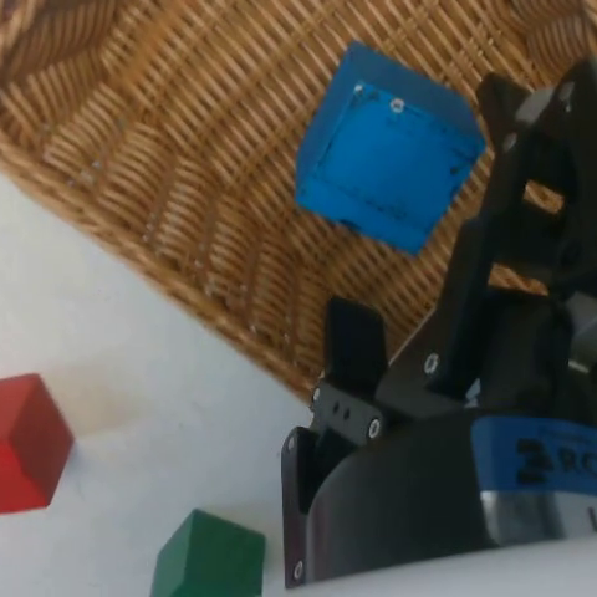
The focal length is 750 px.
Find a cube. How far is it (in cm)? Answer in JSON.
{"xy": [387, 147], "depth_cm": 25.1}
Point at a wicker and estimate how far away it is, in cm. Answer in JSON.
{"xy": [158, 163], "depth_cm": 29.7}
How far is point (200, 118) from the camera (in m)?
0.300
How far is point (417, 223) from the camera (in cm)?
26.8
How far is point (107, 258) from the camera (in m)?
0.352
